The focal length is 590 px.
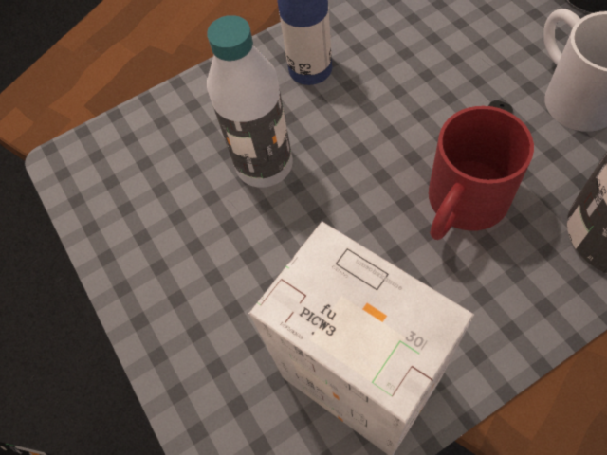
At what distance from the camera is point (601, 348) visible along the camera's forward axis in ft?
1.489

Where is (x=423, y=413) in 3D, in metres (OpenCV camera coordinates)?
(0.090, 0.140, 0.442)

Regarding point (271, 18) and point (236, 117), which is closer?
point (236, 117)

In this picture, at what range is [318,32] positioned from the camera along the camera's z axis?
53.6 cm

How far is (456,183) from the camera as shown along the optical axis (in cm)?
45.1

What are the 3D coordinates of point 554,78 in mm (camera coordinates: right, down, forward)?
(229, -136, 533)

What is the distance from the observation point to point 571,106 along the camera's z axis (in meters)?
0.523

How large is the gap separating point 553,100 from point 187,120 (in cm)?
34.9

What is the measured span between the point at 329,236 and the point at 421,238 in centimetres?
18.8

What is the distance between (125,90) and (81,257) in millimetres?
189

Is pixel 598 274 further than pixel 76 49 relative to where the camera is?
No

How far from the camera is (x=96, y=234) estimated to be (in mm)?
537

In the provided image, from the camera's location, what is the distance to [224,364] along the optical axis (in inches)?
18.61

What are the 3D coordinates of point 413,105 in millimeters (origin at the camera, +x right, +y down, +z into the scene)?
(107, -118, 572)

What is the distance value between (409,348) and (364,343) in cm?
2.3

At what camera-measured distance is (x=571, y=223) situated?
48.3 cm

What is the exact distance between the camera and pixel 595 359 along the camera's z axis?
0.450m

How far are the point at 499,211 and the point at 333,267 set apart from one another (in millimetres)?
213

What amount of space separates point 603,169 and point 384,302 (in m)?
0.215

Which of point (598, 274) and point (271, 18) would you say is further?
point (271, 18)

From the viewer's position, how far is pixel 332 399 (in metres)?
0.385
